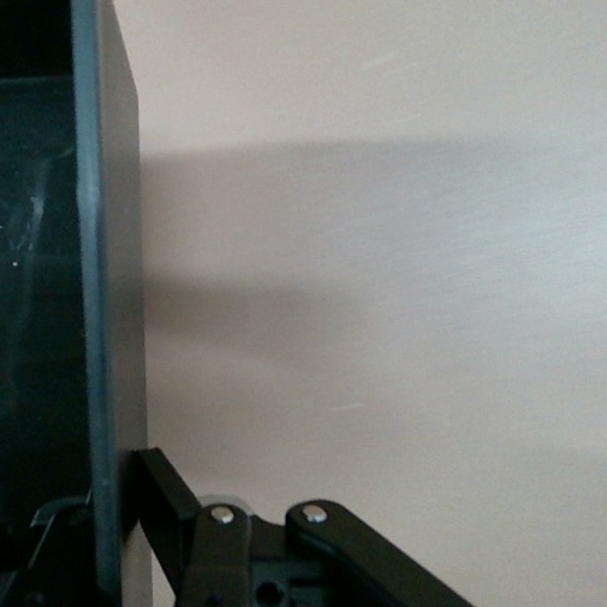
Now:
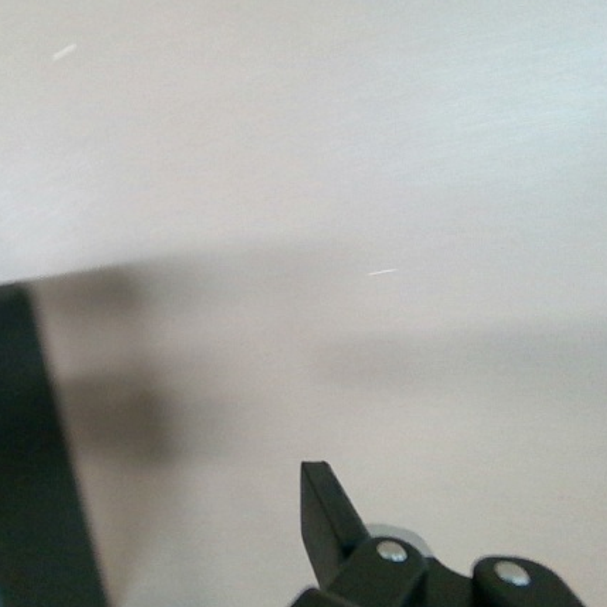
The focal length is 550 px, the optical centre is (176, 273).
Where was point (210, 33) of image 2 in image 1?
[218, 120]
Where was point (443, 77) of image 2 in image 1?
[437, 232]
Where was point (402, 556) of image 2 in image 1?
on the gripper
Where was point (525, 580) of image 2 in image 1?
on the gripper
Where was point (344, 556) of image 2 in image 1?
on the gripper
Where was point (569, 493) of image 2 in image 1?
out of view
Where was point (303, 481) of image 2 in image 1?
on the gripper
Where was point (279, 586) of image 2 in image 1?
out of view
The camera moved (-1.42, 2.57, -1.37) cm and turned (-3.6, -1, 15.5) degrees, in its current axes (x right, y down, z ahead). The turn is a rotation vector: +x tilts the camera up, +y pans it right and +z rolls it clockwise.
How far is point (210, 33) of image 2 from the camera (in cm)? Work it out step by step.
Same point in image 1: (218, 120)
Lens distortion: small
Corrected for the turn = (218, 120) rotated by (3.6, 1, -15.5) degrees = (180, 75)
Parallax in y = 75 - 33 = 42 px
Pixels from centre = 75 - 273 = -198 px
Depth = (focal length * move down - pixels from centre * move ahead) / parallax = (550 * 2.57 - (-198) * (-1.37)) / 42 = (1413.5 - 271.26) / 42 = 1142.24 / 42 = 27.2 cm
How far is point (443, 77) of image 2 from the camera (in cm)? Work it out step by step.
Same point in image 1: (437, 232)
Lens distortion: small
Corrected for the turn = (437, 232) rotated by (3.6, 1, -15.5) degrees = (426, 126)
Parallax in y = 126 - 77 = 49 px
Pixels from centre = 126 - 273 = -147 px
Depth = (focal length * move down - pixels from centre * move ahead) / parallax = (550 * 2.57 - (-147) * (-1.37)) / 49 = (1413.5 - 201.39) / 49 = 1212.11 / 49 = 24.7 cm
